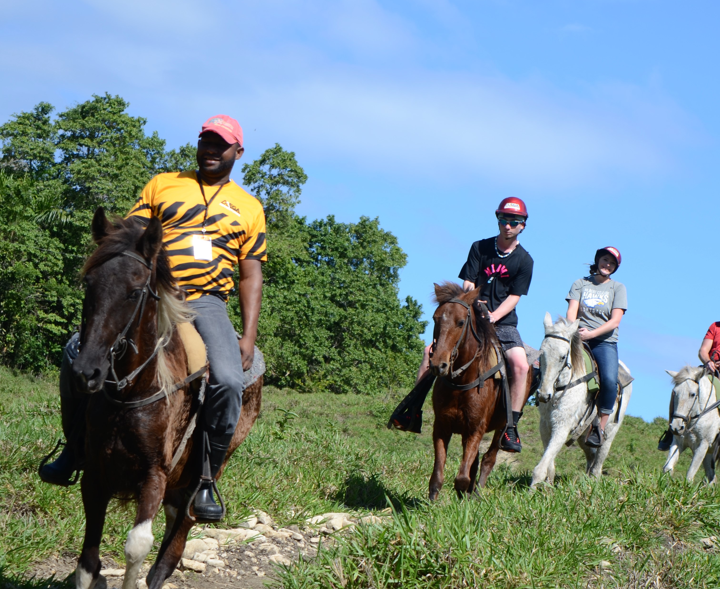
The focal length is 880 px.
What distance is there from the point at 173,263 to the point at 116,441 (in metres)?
1.19

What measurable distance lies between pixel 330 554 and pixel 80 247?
32.4 m

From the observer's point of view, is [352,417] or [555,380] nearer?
[555,380]

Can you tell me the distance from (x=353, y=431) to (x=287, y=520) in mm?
11910

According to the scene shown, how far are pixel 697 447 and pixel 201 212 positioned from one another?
37.6 ft

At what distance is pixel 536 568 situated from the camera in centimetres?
545

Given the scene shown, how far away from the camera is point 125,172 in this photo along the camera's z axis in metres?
37.8

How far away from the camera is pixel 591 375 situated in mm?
11149

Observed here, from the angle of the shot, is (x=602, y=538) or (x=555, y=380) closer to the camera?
(x=602, y=538)

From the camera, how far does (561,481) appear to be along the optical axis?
9508 mm

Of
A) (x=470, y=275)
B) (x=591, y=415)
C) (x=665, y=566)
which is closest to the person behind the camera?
(x=665, y=566)

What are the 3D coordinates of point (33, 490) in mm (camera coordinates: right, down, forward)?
(-2548, 1529, 6933)

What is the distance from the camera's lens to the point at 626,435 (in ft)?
75.6

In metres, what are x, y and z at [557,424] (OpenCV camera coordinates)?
(2.49, 1.64, 11.02)

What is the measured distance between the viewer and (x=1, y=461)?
7.34m

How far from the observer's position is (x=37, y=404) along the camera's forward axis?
11990mm

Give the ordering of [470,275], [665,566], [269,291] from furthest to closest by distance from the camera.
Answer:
[269,291]
[470,275]
[665,566]

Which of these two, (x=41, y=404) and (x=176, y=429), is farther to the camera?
(x=41, y=404)

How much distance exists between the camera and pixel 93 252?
4.60m

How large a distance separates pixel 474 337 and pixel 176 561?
13.8ft

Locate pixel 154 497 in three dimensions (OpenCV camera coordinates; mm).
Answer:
(-1122, 1111, 4847)

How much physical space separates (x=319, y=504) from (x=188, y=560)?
2.02m

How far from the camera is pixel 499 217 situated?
9.35 metres
